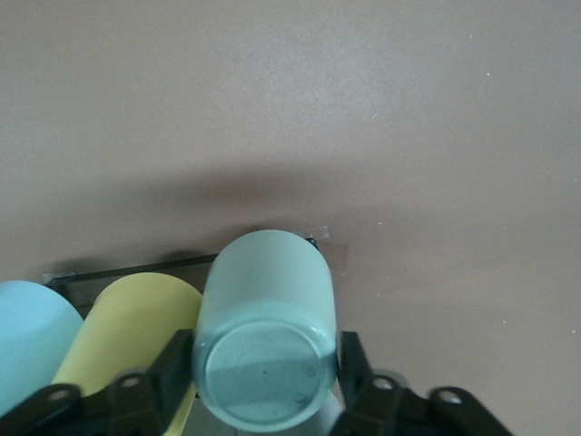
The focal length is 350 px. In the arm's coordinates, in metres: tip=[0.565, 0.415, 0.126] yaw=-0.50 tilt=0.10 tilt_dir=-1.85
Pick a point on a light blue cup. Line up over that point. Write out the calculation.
Light blue cup: at (265, 361)
Going straight down, the gripper lands at: (269, 347)
Gap right in the image ≈ 0.000 m
Gap up in the image ≈ 0.014 m (as if seen from straight overhead; perspective puts the point's pixel below the landing spot)
Image right, in the arm's axes = (cos(yaw), sin(yaw)) = (cos(-0.50), sin(-0.50)) = (0.878, -0.479)
Image up, in the arm's axes = (-sin(yaw), cos(yaw)) = (0.479, 0.878)
Move = gap right × image right + gap up × image up = 0.000 × (0.878, -0.479) + 0.014 × (0.479, 0.878) = (0.007, 0.012) m
New position = tip + move = (0.565, 0.415) + (0.007, 0.012) = (0.572, 0.427) m
Length of the move = √(0.007² + 0.012²) = 0.014 m
Already lined up (within 0.02 m)? 0.014 < 0.02, so yes
